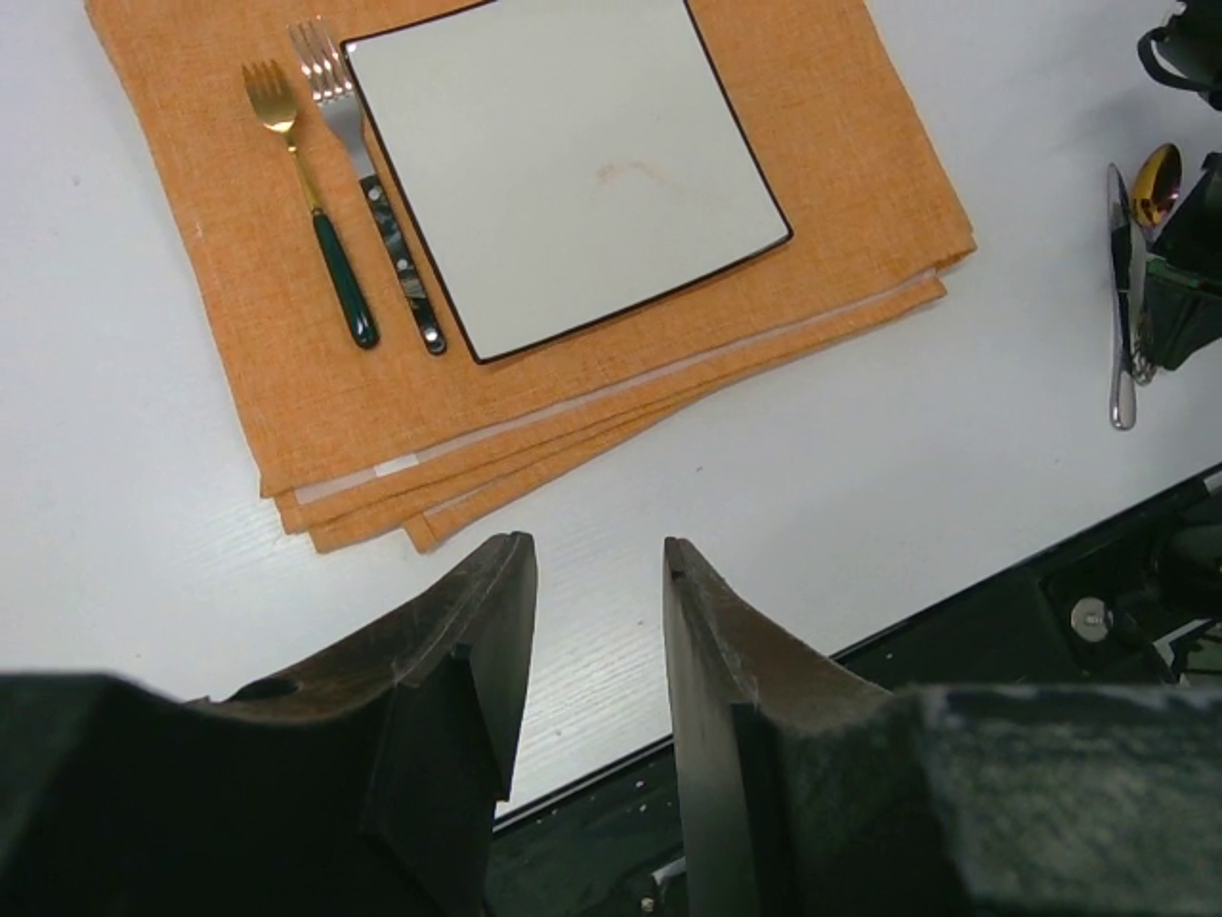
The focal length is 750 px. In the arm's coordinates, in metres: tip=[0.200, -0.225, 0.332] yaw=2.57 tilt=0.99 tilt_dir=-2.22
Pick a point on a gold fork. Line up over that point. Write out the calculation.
Gold fork: at (316, 201)
Where the gripper would land: (558, 540)
Error right in the image: about -0.153 m
Error up in the image: about 0.206 m
Image right, in the arm's axes = (cos(yaw), sin(yaw)) = (cos(2.57), sin(2.57)) = (-0.841, 0.541)
Image up, in the arm's axes = (-sin(yaw), cos(yaw)) = (-0.541, -0.841)
Move = error right * image right + error up * image up = -0.153 * (-0.841, 0.541) + 0.206 * (-0.541, -0.841) = (0.017, -0.256) m
Goal = tip + move = (0.200, -0.225) + (0.017, -0.256) = (0.217, -0.481) m
Length of the move = sqrt(0.017^2 + (-0.256)^2) = 0.257 m
Lined up before moving (within 0.02 m)? 0.257 >= 0.02, so no
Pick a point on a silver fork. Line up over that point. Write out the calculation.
Silver fork: at (373, 191)
Where the gripper would land: (558, 540)
Error right in the image: about -0.117 m
Error up in the image: about 0.212 m
Image right, in the arm's axes = (cos(yaw), sin(yaw)) = (cos(2.57), sin(2.57)) = (-0.841, 0.541)
Image up, in the arm's axes = (-sin(yaw), cos(yaw)) = (-0.541, -0.841)
Move = error right * image right + error up * image up = -0.117 * (-0.841, 0.541) + 0.212 * (-0.541, -0.841) = (-0.016, -0.242) m
Goal = tip + move = (0.200, -0.225) + (-0.016, -0.242) = (0.184, -0.467) m
Length of the move = sqrt((-0.016)^2 + (-0.242)^2) = 0.243 m
Lined up before moving (within 0.02 m)? 0.243 >= 0.02, so no
